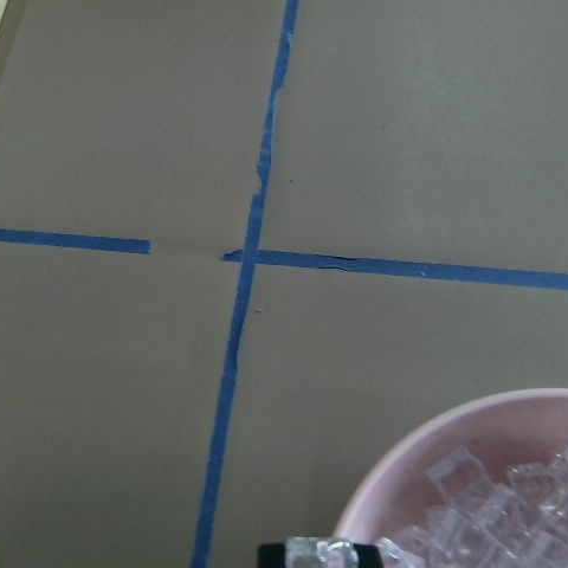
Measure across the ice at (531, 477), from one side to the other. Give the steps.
Real size ≈ 1.8 cm
Edges: (517, 492), (543, 466)
Size in the image = √((543 − 517)² + (492 − 466)²) = 37 px
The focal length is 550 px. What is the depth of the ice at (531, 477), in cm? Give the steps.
Depth = focal length × real size / size in the image = 550 × 1.8 / 37 = 26.8 cm
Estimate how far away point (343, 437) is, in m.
0.325
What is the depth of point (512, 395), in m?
0.228
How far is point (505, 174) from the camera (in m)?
0.356
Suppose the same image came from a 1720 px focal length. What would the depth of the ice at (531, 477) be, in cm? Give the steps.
Depth = focal length × real size / size in the image = 1720 × 1.8 / 37 = 83.7 cm
